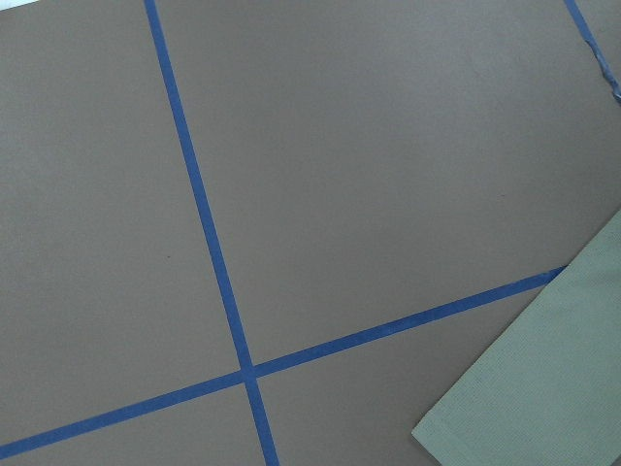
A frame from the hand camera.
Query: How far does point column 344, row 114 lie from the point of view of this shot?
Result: Roughly 0.414 m
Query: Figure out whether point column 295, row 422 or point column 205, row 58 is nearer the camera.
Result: Point column 295, row 422
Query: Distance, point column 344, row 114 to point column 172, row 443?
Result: Roughly 0.313 m
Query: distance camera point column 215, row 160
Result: Roughly 0.403 m
